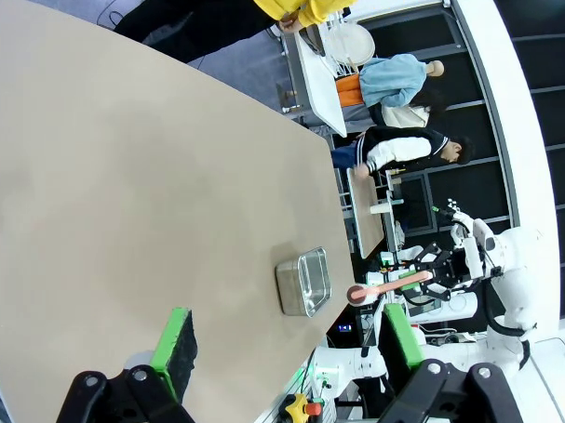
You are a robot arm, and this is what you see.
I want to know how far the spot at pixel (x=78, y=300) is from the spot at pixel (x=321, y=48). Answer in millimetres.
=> Around 1615mm, point to point.
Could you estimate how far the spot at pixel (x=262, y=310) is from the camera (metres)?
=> The camera is 0.581m from the spot at pixel (x=262, y=310).
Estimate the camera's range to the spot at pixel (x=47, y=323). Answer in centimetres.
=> 23.2cm from the camera.
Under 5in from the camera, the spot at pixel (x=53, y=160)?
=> No
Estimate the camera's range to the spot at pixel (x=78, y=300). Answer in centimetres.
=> The camera is 26.9cm from the spot at pixel (x=78, y=300).
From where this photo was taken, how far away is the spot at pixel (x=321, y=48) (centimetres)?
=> 155.4cm, roughly.
